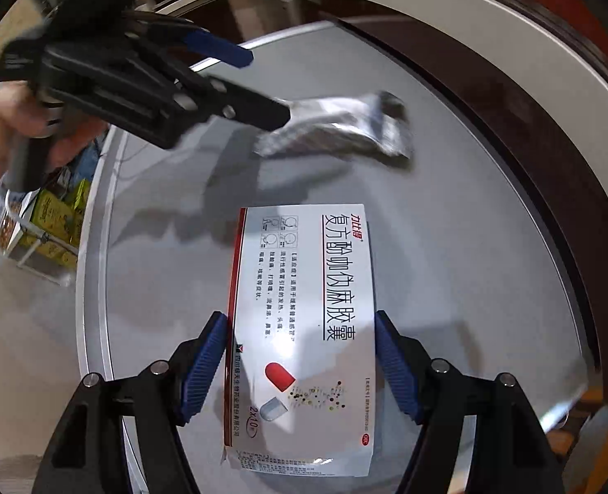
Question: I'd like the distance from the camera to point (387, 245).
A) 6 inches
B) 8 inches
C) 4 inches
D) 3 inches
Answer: A

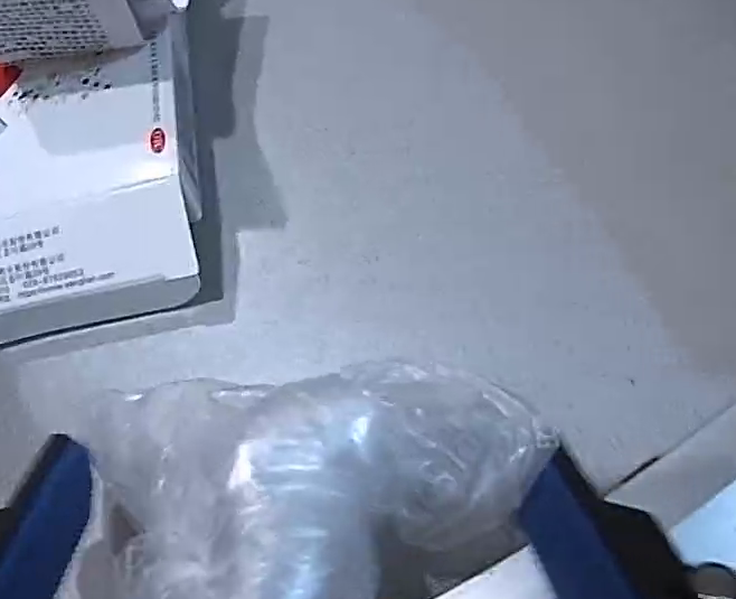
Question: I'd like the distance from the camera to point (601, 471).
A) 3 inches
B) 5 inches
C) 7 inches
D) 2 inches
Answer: B

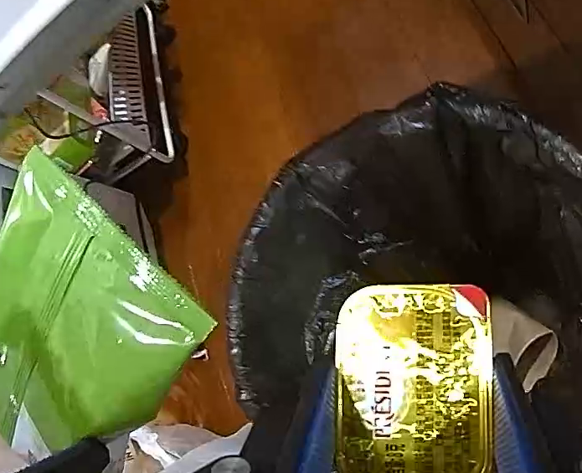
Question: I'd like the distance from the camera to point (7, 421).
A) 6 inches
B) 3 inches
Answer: A

